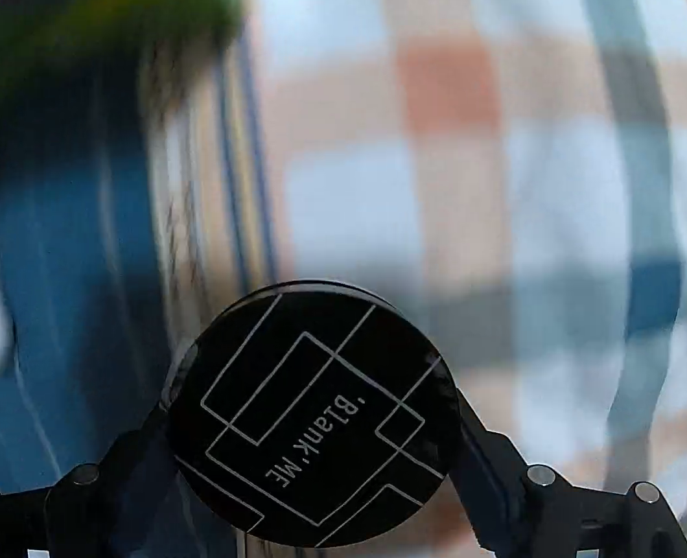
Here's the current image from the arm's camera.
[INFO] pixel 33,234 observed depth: 11.0 cm
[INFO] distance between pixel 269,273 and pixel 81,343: 7.5 cm
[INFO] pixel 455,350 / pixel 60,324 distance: 13.4 cm
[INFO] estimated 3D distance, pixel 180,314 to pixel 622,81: 16.3 cm
